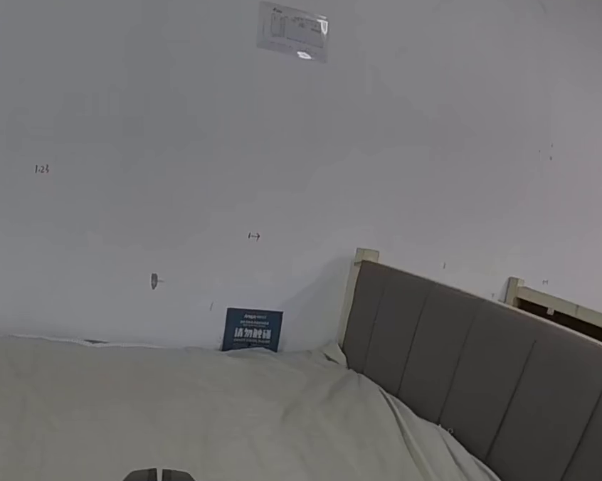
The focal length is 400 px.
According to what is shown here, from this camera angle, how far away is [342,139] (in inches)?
49.61

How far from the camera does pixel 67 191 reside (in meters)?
0.946

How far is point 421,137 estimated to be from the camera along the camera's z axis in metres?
1.383

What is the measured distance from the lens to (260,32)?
1.127 m

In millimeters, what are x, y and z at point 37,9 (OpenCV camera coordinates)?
(-664, -692, 858)

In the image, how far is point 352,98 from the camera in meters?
1.263

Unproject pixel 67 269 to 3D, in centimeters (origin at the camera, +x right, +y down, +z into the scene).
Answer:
(-62.4, 6.7, 96.0)

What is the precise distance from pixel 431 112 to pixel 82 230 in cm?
121.4

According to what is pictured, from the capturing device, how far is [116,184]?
1.000m

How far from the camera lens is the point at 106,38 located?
950 mm

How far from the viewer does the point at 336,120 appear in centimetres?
124.6

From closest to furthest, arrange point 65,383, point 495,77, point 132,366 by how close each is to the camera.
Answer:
1. point 65,383
2. point 132,366
3. point 495,77

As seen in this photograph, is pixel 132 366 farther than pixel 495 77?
No

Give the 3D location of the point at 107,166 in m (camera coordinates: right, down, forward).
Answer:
(-0.503, -0.213, 0.985)

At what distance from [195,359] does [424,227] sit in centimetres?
90.3

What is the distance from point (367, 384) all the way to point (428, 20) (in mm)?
1266

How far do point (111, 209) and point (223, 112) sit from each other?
0.415m

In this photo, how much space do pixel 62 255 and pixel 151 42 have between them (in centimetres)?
65.1

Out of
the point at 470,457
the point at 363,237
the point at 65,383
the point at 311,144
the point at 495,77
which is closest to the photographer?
the point at 470,457

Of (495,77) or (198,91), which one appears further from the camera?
(495,77)

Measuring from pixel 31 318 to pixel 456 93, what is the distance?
162.2 centimetres

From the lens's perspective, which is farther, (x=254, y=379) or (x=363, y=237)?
(x=363, y=237)

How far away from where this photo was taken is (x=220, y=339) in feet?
3.801
